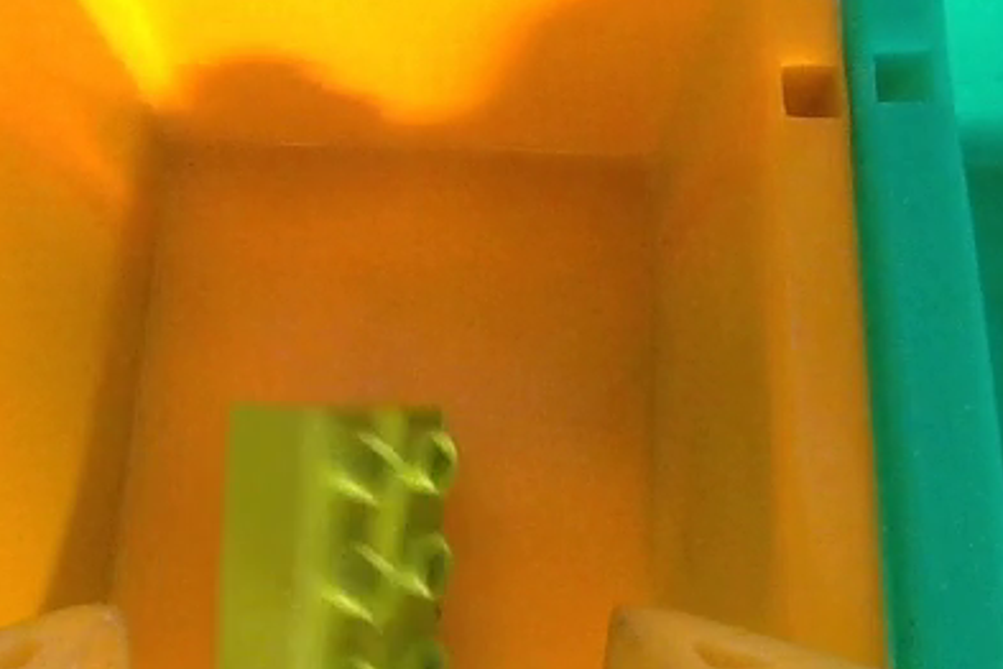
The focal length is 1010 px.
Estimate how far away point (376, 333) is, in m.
0.194
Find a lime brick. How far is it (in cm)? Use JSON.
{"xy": [327, 626], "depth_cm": 13.5}
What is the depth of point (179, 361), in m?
0.196
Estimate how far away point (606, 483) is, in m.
0.181
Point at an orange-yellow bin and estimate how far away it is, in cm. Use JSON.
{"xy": [6, 164], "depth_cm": 14.2}
